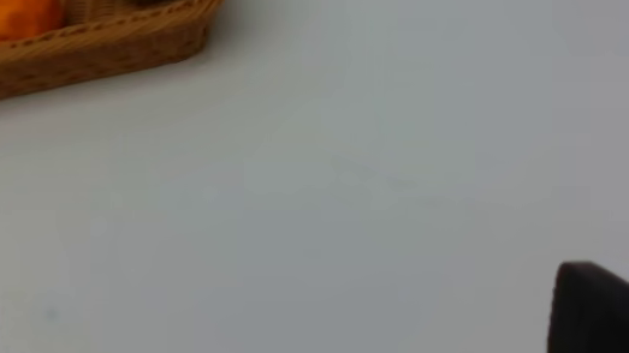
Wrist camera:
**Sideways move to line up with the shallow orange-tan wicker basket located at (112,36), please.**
left 9.2 centimetres

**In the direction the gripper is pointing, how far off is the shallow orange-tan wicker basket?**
38.0 centimetres

